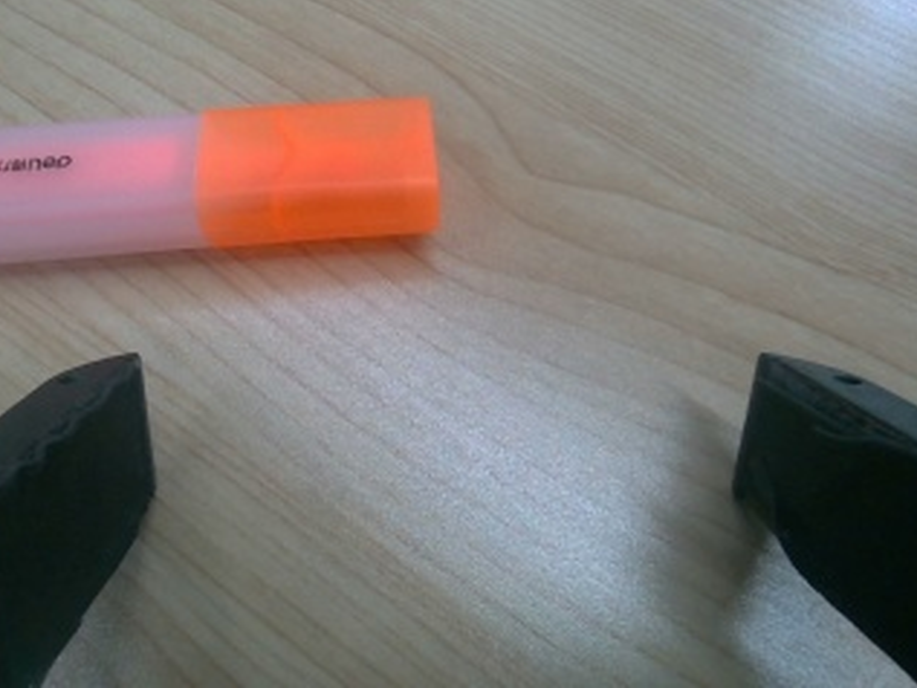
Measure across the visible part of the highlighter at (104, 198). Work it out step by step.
Physical span: about 2.3 cm
Edges: (99, 123), (109, 253)
Span in the image = sqrt((109 - 99)^2 + (253 - 123)^2) = 130 px
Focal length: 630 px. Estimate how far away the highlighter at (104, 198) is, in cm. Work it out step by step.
Distance from the camera = focal length * physical span / span in the image = 630 * 2.3 / 130 = 11.1 cm
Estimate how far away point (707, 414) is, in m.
0.102
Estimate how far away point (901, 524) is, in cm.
6.2
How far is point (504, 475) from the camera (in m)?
0.099
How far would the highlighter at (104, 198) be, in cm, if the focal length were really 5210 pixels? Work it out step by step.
Distance from the camera = focal length * physical span / span in the image = 5210 * 2.3 / 130 = 92.2 cm
